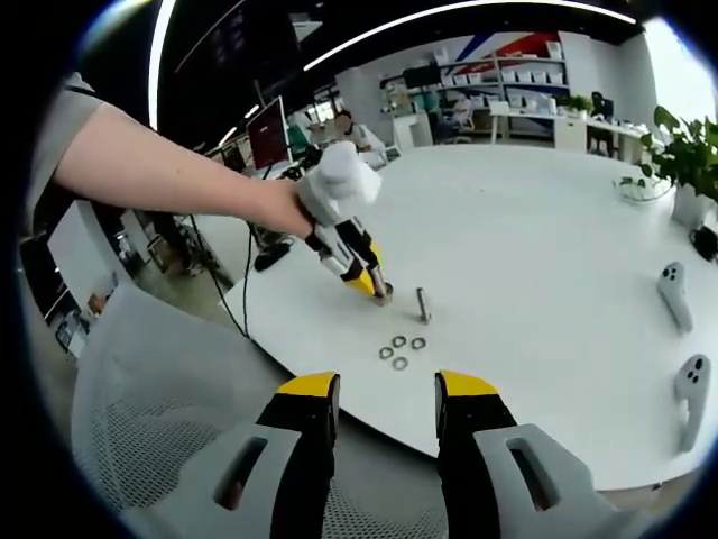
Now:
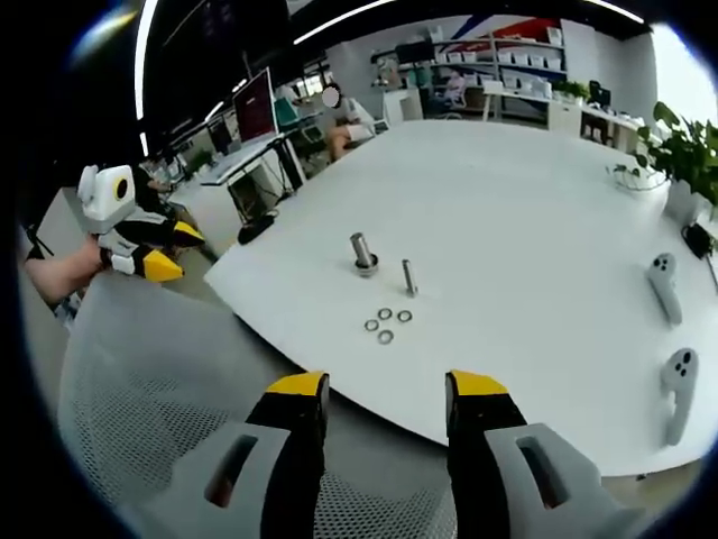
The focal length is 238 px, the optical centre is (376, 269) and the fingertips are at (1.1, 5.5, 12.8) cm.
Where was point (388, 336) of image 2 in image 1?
[403, 362]
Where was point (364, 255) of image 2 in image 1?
[378, 284]
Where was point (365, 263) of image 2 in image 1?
[379, 292]
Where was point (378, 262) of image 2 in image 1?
[393, 290]
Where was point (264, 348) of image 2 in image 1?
[282, 374]
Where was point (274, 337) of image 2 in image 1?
[290, 363]
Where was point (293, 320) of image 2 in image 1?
[309, 347]
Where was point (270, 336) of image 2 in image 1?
[287, 362]
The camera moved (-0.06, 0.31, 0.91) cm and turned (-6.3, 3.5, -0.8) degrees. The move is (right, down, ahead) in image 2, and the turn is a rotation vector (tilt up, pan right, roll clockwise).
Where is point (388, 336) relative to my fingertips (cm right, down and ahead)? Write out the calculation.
In image 1: (403, 362)
Lens distortion: small
Corrected for the turn = (403, 362) rotated by (6.3, -3.5, 0.8) degrees = (387, 333)
Disparity in y = 333 - 336 = -3 px, too small to triangulate
Depth by eye ≈ 28.0 cm
Right of the camera = (x - centre x) · depth / focal length = (388 - 376) · 28.0 / 238 = 1.4 cm
Down from the camera = (y - centre y) · depth / focal length = (336 - 269) · 28.0 / 238 = 7.9 cm
Offset = (right, down, depth) - fingertips = (1.4, 7.9, 28.0) - (1.1, 5.5, 12.8) = (0.3, 2.4, 15.2) cm
Would closing now pinch that exact spot? no
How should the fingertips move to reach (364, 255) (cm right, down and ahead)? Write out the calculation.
In image 1: (378, 284)
Lens distortion: small
Corrected for the turn = (378, 284) rotated by (6.3, -3.5, 0.8) degrees = (363, 258)
Disparity in y = 258 - 255 = 3 px, too small to triangulate
Depth by eye ≈ 33.7 cm
Right of the camera = (x - centre x) · depth / focal length = (364 - 376) · 33.7 / 238 = -1.7 cm
Down from the camera = (y - centre y) · depth / focal length = (255 - 269) · 33.7 / 238 = -2.0 cm
Offset = (right, down, depth) - fingertips = (-1.7, -2.0, 33.7) - (1.1, 5.5, 12.8) = (-2.8, -7.5, 20.9) cm
Would closing now pinch that exact spot? no
